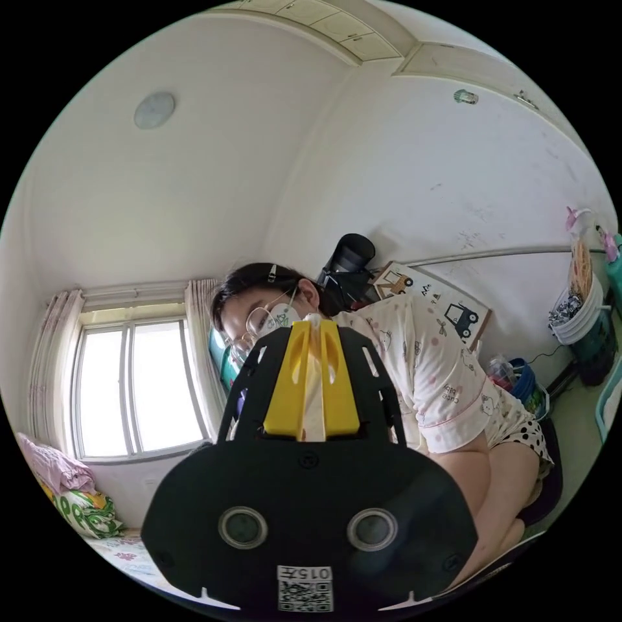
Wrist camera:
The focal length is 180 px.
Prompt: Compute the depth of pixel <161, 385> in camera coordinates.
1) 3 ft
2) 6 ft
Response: 2

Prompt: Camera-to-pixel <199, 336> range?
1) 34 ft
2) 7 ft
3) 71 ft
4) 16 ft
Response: 2

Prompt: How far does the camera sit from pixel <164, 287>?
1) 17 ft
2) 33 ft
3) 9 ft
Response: 3

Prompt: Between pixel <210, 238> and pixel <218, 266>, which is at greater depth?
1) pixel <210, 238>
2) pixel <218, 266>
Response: 2

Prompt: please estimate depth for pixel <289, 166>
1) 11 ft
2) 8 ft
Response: 2

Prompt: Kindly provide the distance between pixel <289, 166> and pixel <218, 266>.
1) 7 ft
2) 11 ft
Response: 1

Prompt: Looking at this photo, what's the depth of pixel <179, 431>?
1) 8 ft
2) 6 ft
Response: 2

